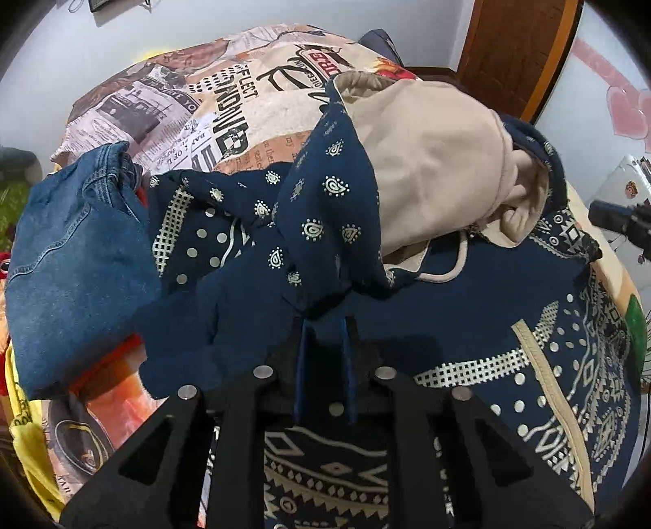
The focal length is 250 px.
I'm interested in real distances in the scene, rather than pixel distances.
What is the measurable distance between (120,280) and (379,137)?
0.629 ft

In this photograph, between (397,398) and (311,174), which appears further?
(311,174)

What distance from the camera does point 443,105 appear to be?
0.356 ft

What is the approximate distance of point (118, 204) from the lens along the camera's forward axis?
14.5cm

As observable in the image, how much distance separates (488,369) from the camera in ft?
0.372

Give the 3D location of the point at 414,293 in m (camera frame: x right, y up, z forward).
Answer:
(0.053, -0.019, 0.143)

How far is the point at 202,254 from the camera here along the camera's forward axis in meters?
0.154

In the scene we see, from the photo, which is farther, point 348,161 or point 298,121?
point 298,121

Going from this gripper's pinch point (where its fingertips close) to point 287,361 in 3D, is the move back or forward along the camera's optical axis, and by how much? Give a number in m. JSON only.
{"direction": "back", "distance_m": 0.045}

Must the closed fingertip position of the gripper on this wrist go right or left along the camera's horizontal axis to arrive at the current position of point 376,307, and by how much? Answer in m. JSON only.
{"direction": "right", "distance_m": 0.029}

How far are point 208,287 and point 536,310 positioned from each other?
0.736 ft

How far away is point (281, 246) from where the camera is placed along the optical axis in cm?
13.4

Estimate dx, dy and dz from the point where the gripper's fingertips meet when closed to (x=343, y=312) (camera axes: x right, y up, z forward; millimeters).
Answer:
(10, 7, 9)

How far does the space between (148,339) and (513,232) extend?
269mm

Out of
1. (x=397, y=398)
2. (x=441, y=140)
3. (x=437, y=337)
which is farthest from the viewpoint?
(x=437, y=337)

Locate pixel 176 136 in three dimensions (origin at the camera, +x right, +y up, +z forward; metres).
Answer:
(-0.231, 0.193, 0.300)

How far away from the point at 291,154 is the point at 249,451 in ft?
0.689

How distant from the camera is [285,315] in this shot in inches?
5.27

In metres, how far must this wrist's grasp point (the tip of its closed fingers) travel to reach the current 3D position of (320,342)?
0.009

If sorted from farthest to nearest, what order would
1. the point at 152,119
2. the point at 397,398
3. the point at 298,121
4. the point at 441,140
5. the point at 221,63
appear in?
the point at 221,63
the point at 152,119
the point at 298,121
the point at 441,140
the point at 397,398

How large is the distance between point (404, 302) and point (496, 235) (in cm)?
9.9

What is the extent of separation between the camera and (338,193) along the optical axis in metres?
0.105

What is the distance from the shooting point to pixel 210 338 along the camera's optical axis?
131 mm

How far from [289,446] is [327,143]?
0.504 ft

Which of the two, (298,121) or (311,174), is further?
(298,121)

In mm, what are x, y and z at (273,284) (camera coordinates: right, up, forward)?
(-29, -12, 136)

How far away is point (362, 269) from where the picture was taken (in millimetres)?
122
